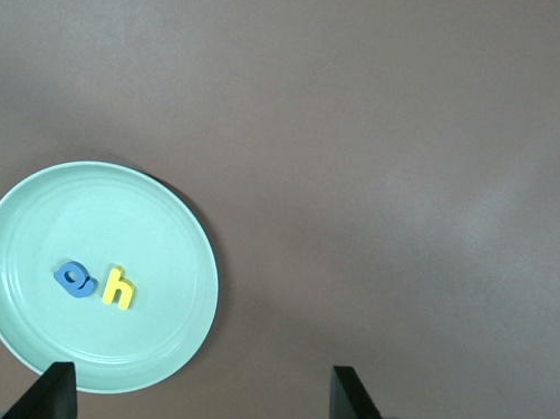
Before the grasp: does the small blue toy letter fit within a 2 cm grip aperture? (yes/no)
no

the depth at the mint-green plate? In cm, please. No need to be exact. Number only.
36

I'd like the distance from the camera to the small blue toy letter. In cm, please. No need to be exact. Number only.
37

